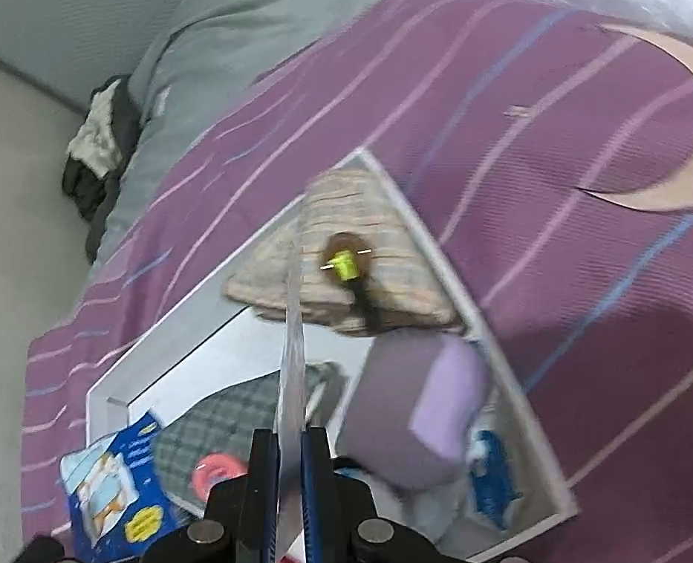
proximity winner the spot at [491, 117] vs the spot at [71, 177]: The spot at [491, 117]
further back: the spot at [425, 502] or the spot at [540, 443]: The spot at [425, 502]
lens-to-spot at [329, 307] distance: 0.198 m
